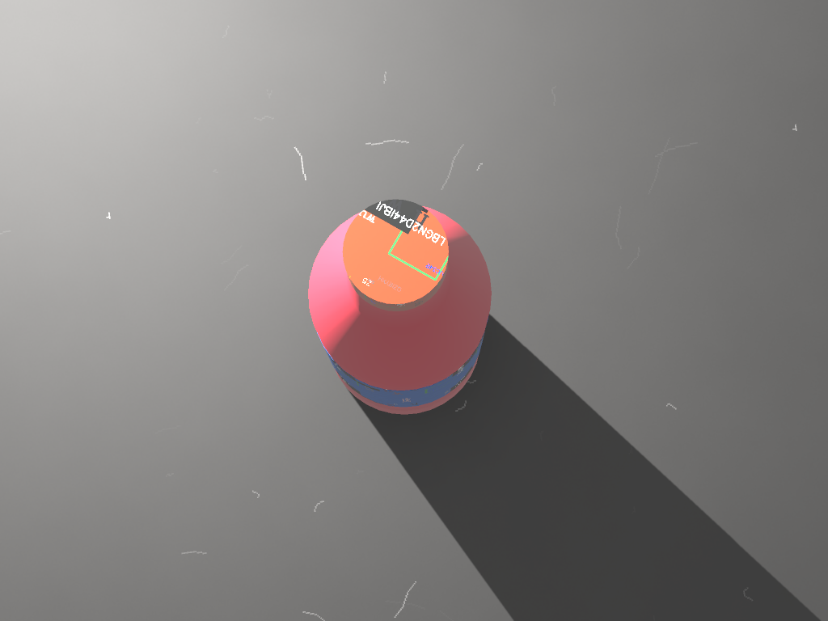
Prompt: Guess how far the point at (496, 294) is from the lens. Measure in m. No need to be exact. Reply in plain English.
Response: Around 0.82 m.

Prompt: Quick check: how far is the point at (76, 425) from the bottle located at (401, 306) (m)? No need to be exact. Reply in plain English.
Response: My estimate is 0.26 m.

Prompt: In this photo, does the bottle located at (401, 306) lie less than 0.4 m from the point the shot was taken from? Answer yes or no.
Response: No.

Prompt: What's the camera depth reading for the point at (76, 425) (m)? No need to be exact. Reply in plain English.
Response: Roughly 0.81 m from the viewpoint.

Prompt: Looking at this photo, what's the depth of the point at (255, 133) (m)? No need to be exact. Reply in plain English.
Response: It's 0.83 m away.

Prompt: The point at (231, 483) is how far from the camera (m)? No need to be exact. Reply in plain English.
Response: Looks like 0.81 m.

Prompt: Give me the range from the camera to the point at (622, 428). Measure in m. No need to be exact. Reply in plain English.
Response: Around 0.81 m.

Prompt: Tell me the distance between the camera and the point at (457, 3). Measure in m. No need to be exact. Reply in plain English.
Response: Close to 0.83 m.

